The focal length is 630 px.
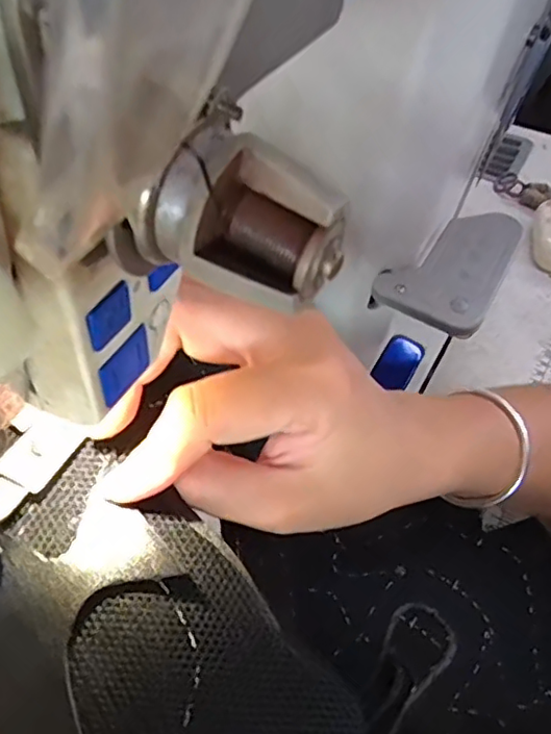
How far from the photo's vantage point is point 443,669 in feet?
0.94

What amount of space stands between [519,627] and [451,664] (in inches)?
1.70

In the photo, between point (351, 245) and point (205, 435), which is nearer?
point (205, 435)

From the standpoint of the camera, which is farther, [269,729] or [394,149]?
[394,149]

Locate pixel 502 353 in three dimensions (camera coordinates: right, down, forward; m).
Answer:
(0.174, -0.010, 0.471)

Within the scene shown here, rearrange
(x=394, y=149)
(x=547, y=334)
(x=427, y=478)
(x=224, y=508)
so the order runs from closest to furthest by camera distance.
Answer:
(x=224, y=508) < (x=427, y=478) < (x=394, y=149) < (x=547, y=334)

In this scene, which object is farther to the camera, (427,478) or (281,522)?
(427,478)

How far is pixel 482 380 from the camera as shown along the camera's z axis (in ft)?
1.51

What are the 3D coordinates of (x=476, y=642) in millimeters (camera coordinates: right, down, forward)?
(100, 138, 295)

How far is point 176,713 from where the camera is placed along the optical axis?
170 mm

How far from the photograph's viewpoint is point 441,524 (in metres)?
0.33

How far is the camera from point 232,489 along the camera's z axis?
0.650 feet

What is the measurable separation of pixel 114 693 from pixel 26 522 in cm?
5.7

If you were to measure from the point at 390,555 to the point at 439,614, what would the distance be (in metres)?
0.04

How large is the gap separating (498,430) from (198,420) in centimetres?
16.0

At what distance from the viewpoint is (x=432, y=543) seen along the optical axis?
32.3cm

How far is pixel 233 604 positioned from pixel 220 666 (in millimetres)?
18

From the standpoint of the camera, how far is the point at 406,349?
479mm

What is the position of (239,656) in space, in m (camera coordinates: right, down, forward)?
(-0.011, 0.085, 0.178)

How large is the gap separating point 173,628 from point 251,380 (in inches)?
3.01

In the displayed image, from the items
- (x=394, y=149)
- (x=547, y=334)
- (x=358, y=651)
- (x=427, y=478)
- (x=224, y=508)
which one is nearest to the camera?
(x=224, y=508)

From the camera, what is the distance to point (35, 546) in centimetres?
18.8

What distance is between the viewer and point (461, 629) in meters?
0.30
